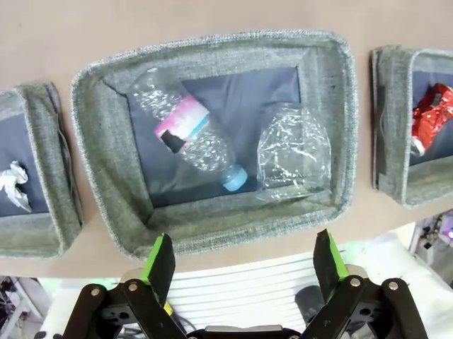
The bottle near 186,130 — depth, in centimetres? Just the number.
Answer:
26.0
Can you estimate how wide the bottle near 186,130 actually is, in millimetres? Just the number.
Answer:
56
